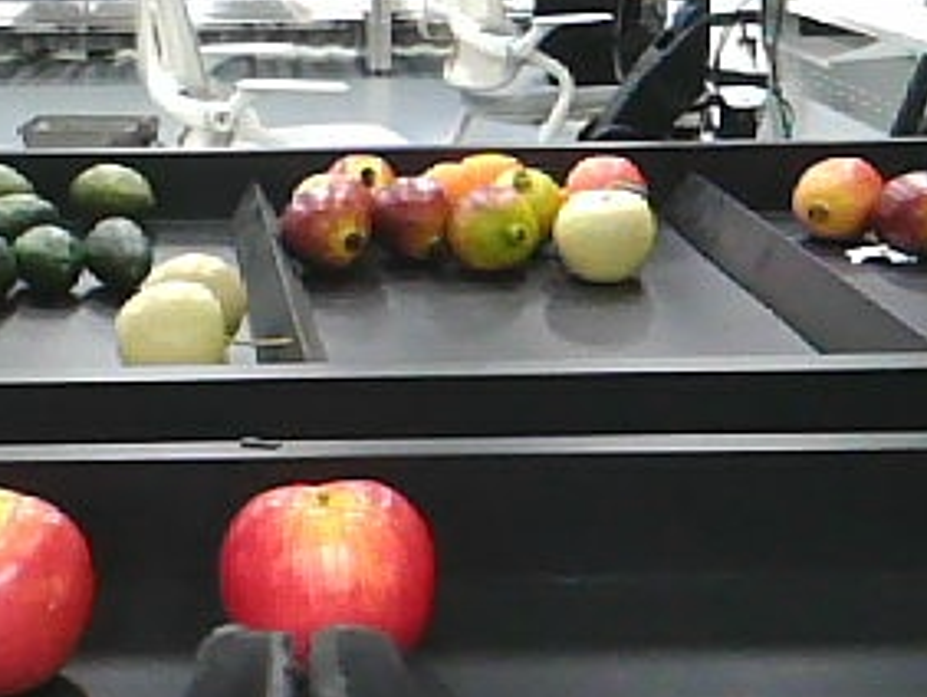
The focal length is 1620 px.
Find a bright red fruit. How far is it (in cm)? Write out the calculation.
Position in the image: (320, 557)
Opposite edges: (220, 578), (436, 560)
Size in pixels = √((436 − 220)² + (578 − 560)²) = 217 px
True size ≈ 9.7 cm
Depth = focal length × true size ÷ size in pixels = 1620 × 9.7 ÷ 217 = 72.4 cm
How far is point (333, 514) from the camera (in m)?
0.718
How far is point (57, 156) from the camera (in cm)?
159.2
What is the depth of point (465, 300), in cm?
131.1
